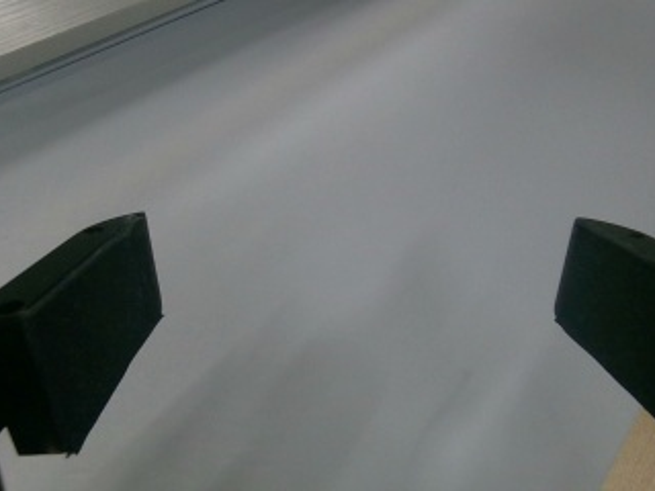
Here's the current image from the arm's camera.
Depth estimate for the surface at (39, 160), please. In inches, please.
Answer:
6.6 inches
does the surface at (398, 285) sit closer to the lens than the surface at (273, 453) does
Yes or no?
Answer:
no
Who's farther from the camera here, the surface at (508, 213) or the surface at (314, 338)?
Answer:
the surface at (508, 213)
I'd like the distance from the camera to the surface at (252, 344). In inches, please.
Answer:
5.3 inches
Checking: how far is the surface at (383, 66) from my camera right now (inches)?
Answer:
8.5 inches
